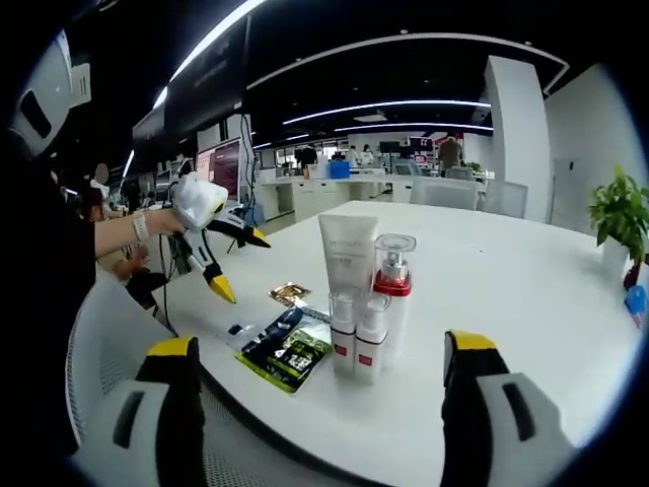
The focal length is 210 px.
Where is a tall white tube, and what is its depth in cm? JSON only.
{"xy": [349, 256], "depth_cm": 20.8}
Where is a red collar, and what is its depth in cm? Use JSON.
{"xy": [391, 276], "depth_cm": 19.2}
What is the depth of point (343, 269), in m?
0.213
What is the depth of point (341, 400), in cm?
19.3
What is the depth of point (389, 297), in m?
0.183
